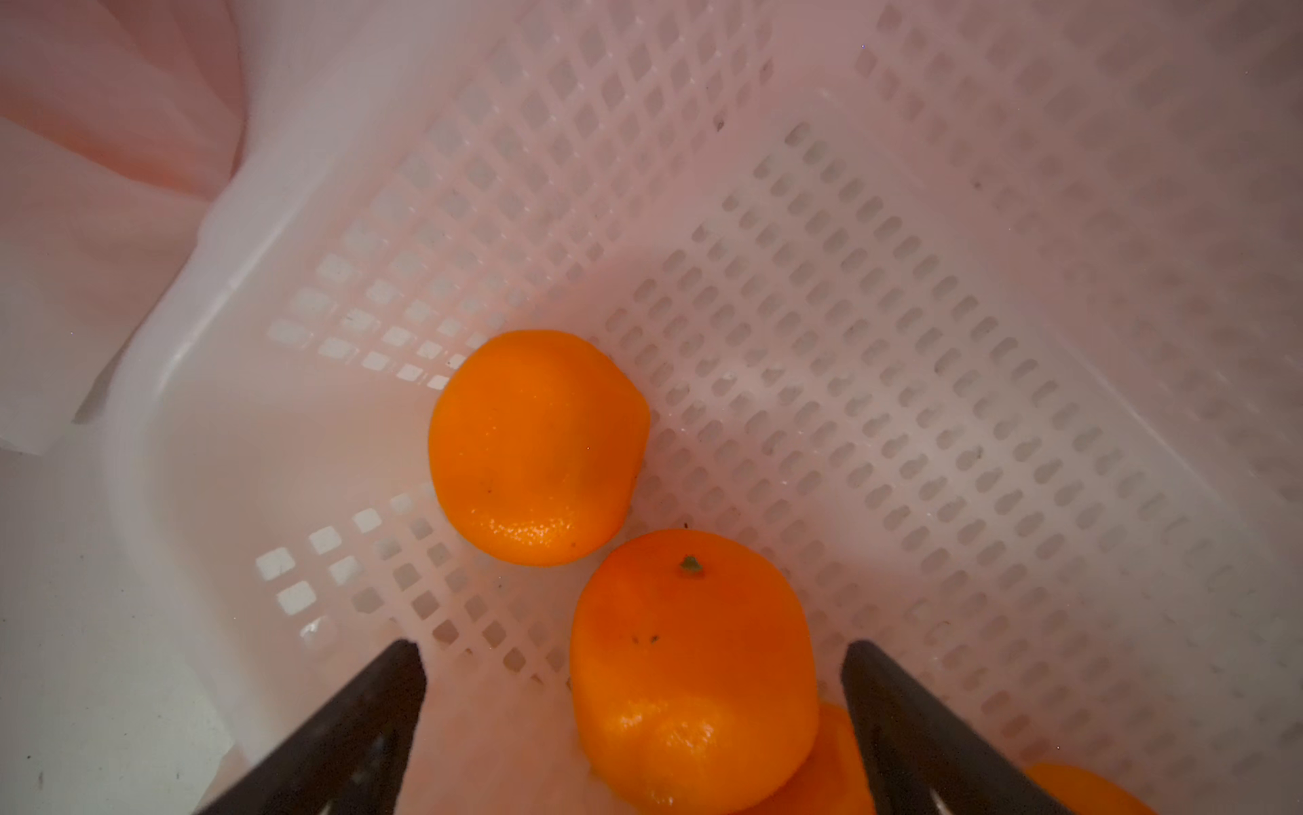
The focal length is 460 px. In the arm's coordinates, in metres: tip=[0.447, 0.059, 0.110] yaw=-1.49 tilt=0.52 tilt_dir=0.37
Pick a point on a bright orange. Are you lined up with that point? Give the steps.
Bright orange: at (691, 671)
Where the gripper would land: (649, 612)
Error right in the image: about 0.011 m
Error up in the image: about -0.011 m
Image right, in the arm's axes = (cos(yaw), sin(yaw)) = (cos(-1.49), sin(-1.49)) = (0.081, -0.997)
Image up, in the arm's axes = (-sin(yaw), cos(yaw)) = (0.997, 0.081)
Move = error right * image right + error up * image up = 0.011 * (0.081, -0.997) + (-0.011) * (0.997, 0.081) = (-0.010, -0.012) m
New position = tip + move = (0.447, 0.059) + (-0.010, -0.012) = (0.437, 0.047) m
Distance to move = sqrt((-0.010)^2 + (-0.012)^2) = 0.016 m
Lined up (within 0.02 m)? 0.016 < 0.02, so yes
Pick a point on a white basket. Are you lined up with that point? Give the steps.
White basket: at (917, 352)
Where the gripper would land: (649, 612)
Error right in the image: about 0.092 m
Error up in the image: about 0.073 m
Image right, in the arm's axes = (cos(yaw), sin(yaw)) = (cos(-1.49), sin(-1.49)) = (0.081, -0.997)
Image up, in the arm's axes = (-sin(yaw), cos(yaw)) = (0.997, 0.081)
Move = error right * image right + error up * image up = 0.092 * (0.081, -0.997) + 0.073 * (0.997, 0.081) = (0.080, -0.086) m
New position = tip + move = (0.447, 0.059) + (0.080, -0.086) = (0.527, -0.027) m
Distance to move = sqrt(0.080^2 + (-0.086)^2) = 0.117 m
Lined up (within 0.02 m)? 0.117 >= 0.02, so no
